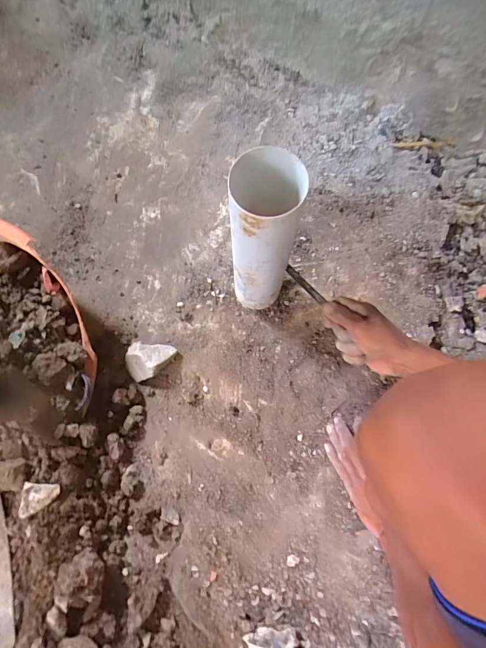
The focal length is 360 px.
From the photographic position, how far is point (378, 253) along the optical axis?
28.16 inches

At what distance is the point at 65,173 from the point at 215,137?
348 millimetres

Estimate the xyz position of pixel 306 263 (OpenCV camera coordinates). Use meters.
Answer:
(0.126, -0.119, 0.721)

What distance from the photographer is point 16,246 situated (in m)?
0.611

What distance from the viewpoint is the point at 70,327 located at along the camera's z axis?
0.618 metres

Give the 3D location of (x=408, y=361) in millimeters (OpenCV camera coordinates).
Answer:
(208, 48, 460)

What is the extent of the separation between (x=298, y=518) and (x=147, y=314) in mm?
442

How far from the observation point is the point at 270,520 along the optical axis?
0.581 m

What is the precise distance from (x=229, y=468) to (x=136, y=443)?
0.549 feet

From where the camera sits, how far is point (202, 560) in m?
0.561

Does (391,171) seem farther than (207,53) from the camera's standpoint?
No

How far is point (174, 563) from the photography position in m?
0.567

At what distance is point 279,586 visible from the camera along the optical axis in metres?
0.543

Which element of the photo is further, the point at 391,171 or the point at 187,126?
the point at 187,126

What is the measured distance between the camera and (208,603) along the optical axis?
0.544 m

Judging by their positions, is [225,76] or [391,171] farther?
[225,76]

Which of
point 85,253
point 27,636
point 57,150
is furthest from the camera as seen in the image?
point 57,150

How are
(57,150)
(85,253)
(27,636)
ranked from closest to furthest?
(27,636)
(85,253)
(57,150)

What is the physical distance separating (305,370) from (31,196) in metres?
0.694

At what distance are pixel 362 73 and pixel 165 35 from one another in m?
0.517

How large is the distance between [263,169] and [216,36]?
0.654m

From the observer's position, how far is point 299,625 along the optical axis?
52.1 centimetres

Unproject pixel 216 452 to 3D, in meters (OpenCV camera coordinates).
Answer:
(-0.045, 0.219, 0.620)
